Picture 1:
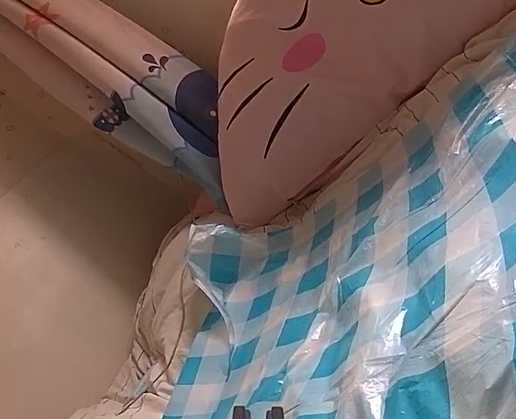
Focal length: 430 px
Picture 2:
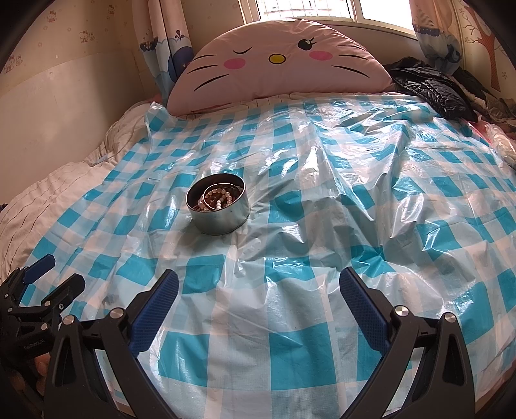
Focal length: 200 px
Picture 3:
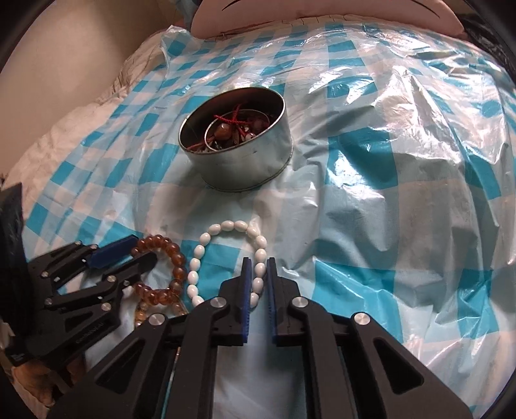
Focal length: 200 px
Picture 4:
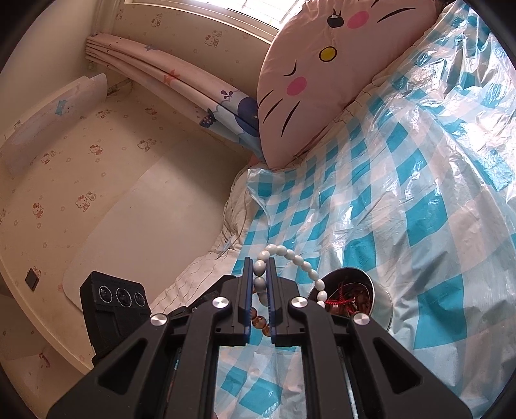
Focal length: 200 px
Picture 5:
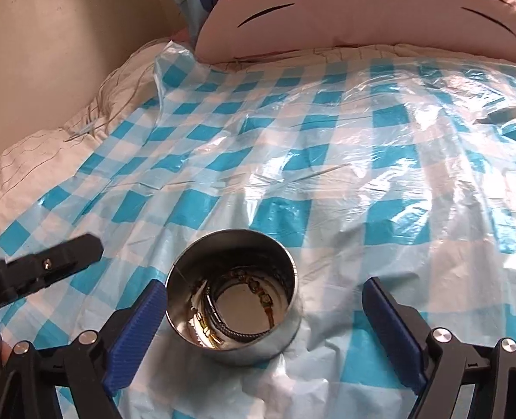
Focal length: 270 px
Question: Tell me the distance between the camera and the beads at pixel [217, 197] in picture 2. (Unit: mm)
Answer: 317 mm

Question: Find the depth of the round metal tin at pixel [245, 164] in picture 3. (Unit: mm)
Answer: 143 mm

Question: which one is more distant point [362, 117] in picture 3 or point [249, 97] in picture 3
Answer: point [249, 97] in picture 3

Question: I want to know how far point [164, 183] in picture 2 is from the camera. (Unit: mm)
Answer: 413 mm

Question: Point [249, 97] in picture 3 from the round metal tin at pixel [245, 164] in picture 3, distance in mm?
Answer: 85 mm

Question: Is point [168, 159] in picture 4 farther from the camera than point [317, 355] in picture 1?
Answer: yes

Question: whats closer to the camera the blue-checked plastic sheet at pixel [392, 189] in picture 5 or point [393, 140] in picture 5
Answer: the blue-checked plastic sheet at pixel [392, 189] in picture 5

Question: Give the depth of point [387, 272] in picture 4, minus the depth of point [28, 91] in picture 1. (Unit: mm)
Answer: -1102 mm

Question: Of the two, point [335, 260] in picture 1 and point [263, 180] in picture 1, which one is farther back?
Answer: point [263, 180] in picture 1

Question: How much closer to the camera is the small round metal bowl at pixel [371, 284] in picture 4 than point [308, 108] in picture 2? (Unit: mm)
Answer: 474 mm

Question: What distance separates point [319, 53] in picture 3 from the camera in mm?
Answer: 263 mm

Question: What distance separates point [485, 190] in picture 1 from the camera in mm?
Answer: 376 mm

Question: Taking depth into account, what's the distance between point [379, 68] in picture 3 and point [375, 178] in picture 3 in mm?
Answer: 179 mm

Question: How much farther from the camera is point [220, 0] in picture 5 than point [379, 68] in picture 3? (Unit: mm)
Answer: 478 mm

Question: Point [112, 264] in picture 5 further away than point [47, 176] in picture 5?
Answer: no

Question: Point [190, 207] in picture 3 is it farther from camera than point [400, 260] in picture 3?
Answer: yes

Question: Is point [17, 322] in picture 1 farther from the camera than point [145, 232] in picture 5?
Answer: yes

